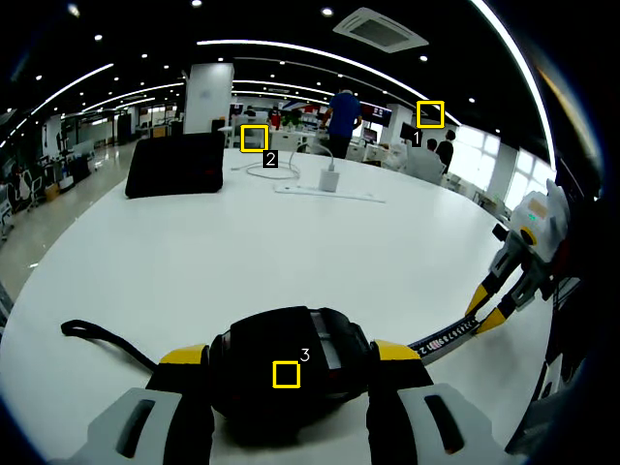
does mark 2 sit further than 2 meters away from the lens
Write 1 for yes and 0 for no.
1
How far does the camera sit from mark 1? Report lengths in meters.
About 4.34 meters
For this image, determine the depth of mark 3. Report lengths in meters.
About 0.06 meters
